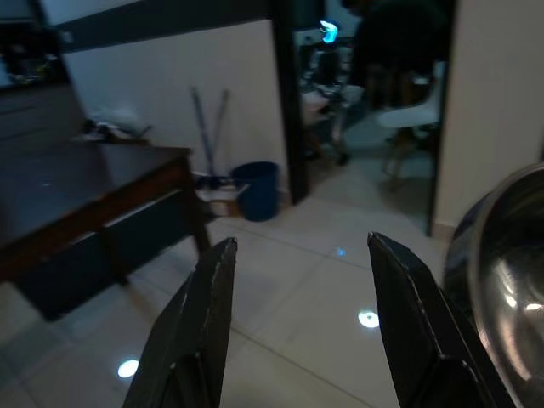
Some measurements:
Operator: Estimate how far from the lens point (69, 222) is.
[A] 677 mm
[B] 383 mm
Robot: A
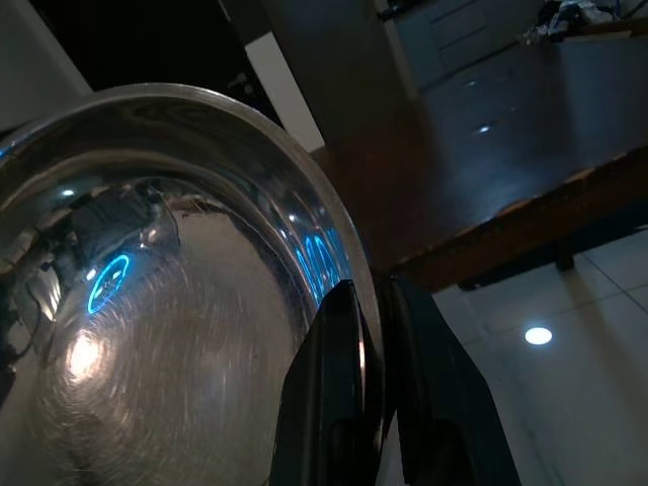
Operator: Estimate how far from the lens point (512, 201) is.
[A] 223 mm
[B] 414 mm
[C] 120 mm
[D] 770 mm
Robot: B
